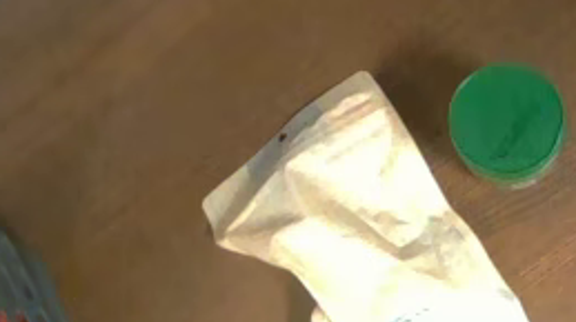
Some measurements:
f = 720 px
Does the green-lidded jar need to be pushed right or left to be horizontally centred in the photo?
left
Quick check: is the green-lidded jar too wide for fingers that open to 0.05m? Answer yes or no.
yes
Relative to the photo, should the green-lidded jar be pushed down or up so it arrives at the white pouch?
down
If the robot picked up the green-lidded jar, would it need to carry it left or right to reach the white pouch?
left
